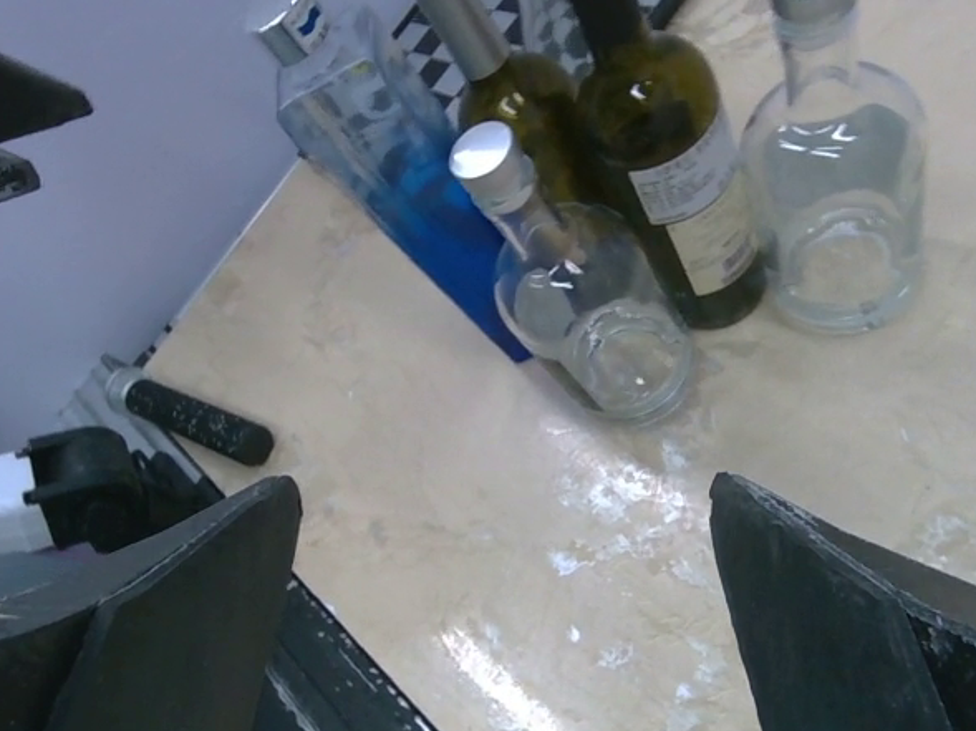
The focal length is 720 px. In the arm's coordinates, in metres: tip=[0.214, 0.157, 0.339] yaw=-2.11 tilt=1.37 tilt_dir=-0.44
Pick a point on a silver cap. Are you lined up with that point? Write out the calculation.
Silver cap: at (491, 166)
Where the gripper would land if lowered straight down: (764, 712)
Gap right in the image ≈ -0.040 m
Gap up in the image ≈ 0.199 m
Image right, in the arm's axes = (cos(yaw), sin(yaw)) = (cos(-2.11), sin(-2.11)) = (-0.513, -0.858)
Image up, in the arm's axes = (-sin(yaw), cos(yaw)) = (0.858, -0.513)
Move = gap right × image right + gap up × image up = -0.040 × (-0.513, -0.858) + 0.199 × (0.858, -0.513) = (0.191, -0.068) m
Target = tip + move = (0.214, 0.157) + (0.191, -0.068) = (0.405, 0.089) m
Distance to move = √(0.191² + (-0.068)²) = 0.203 m
Lined up (within 0.02 m)? 0.203 ≥ 0.02, so no
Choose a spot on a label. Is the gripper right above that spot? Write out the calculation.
Label: at (691, 191)
Where the gripper would land if lowered straight down: (764, 712)
Gap right in the image ≈ 0.033 m (as if seen from straight overhead; perspective puts the point's pixel left of the landing spot)
Gap up in the image ≈ 0.235 m
Image right, in the arm's axes = (cos(yaw), sin(yaw)) = (cos(-2.11), sin(-2.11)) = (-0.513, -0.858)
Image up, in the arm's axes = (-sin(yaw), cos(yaw)) = (0.858, -0.513)
Move = gap right × image right + gap up × image up = 0.033 × (-0.513, -0.858) + 0.235 × (0.858, -0.513) = (0.185, -0.149) m
Target = tip + move = (0.214, 0.157) + (0.185, -0.149) = (0.399, 0.008) m
Distance to move = √(0.185² + (-0.149)²) = 0.238 m
Lined up (within 0.02 m)? 0.238 ≥ 0.02, so no
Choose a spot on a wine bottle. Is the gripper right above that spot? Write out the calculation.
Wine bottle: at (647, 96)
Where the gripper would land if lowered straight down: (764, 712)
Gap right in the image ≈ 0.027 m (as if seen from straight overhead; perspective puts the point's pixel left of the landing spot)
Gap up in the image ≈ 0.246 m
Image right, in the arm's axes = (cos(yaw), sin(yaw)) = (cos(-2.11), sin(-2.11)) = (-0.513, -0.858)
Image up, in the arm's axes = (-sin(yaw), cos(yaw)) = (0.858, -0.513)
Move = gap right × image right + gap up × image up = 0.027 × (-0.513, -0.858) + 0.246 × (0.858, -0.513) = (0.197, -0.149) m
Target = tip + move = (0.214, 0.157) + (0.197, -0.149) = (0.411, 0.008) m
Distance to move = √(0.197² + (-0.149)²) = 0.247 m
Lined up (within 0.02 m)? 0.247 ≥ 0.02, so no
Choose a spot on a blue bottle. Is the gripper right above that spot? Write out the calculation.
Blue bottle: at (363, 121)
Where the gripper would land if lowered straight down: (764, 712)
Gap right in the image ≈ -0.105 m
Gap up in the image ≈ 0.251 m
Image right, in the arm's axes = (cos(yaw), sin(yaw)) = (cos(-2.11), sin(-2.11)) = (-0.513, -0.858)
Image up, in the arm's axes = (-sin(yaw), cos(yaw)) = (0.858, -0.513)
Move = gap right × image right + gap up × image up = -0.105 × (-0.513, -0.858) + 0.251 × (0.858, -0.513) = (0.269, -0.039) m
Target = tip + move = (0.214, 0.157) + (0.269, -0.039) = (0.483, 0.118) m
Distance to move = √(0.269² + (-0.039)²) = 0.272 m
Lined up (within 0.02 m)? 0.272 ≥ 0.02, so no
